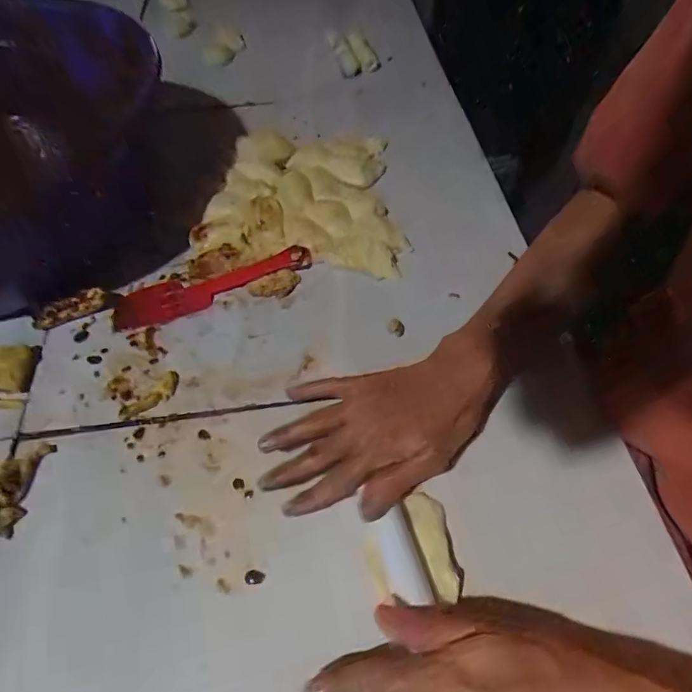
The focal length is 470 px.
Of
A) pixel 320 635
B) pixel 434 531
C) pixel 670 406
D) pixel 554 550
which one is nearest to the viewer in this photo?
pixel 670 406

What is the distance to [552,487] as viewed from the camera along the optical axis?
27.71 inches

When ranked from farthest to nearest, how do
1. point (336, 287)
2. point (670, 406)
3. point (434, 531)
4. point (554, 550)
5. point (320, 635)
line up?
point (554, 550)
point (336, 287)
point (320, 635)
point (434, 531)
point (670, 406)

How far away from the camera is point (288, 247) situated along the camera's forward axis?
1.618 feet

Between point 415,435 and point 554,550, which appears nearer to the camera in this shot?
point 415,435

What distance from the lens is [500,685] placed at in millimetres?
244

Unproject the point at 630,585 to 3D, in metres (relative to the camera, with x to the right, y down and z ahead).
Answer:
(0.381, 0.319, 0.626)

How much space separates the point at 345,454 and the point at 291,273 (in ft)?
0.727

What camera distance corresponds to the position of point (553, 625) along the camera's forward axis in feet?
0.919

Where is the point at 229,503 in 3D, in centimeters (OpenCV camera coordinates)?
(-9.0, 12.2, 36.4)

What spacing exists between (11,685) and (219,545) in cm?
19.4

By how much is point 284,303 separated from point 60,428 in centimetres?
22.9

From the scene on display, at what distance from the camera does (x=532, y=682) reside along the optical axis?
0.799 ft

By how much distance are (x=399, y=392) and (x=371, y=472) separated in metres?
0.061

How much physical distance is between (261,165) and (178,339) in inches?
9.50

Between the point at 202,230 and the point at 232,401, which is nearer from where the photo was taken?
the point at 232,401

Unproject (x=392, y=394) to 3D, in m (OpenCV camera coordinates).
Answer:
(0.035, 0.036, 0.347)

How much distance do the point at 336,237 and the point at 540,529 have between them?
52.1cm

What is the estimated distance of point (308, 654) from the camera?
400 mm

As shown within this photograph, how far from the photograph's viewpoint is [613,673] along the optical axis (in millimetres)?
243

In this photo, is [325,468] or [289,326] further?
[289,326]

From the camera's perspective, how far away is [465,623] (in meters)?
0.272

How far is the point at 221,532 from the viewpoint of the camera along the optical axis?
0.352 meters
